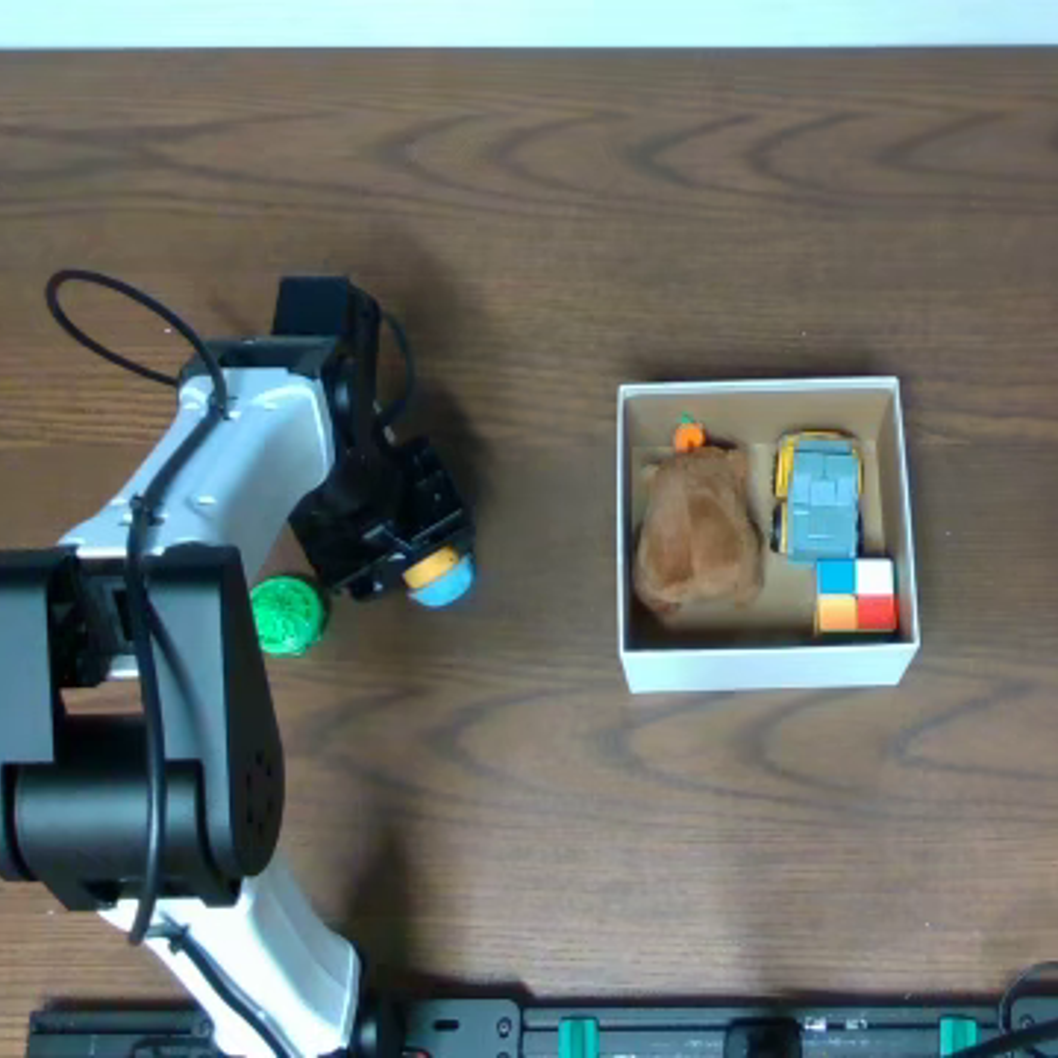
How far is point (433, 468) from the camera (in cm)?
83.7
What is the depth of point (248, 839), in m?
0.490
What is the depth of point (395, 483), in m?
0.794
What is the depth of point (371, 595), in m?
0.846
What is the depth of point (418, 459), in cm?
84.1
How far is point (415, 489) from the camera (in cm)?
83.1
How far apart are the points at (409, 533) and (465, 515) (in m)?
0.036
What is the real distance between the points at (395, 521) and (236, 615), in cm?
32.2
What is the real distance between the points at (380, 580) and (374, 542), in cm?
3.8
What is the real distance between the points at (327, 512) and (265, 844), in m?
0.284
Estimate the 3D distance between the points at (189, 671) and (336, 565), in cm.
35.9
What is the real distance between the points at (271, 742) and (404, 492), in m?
0.304
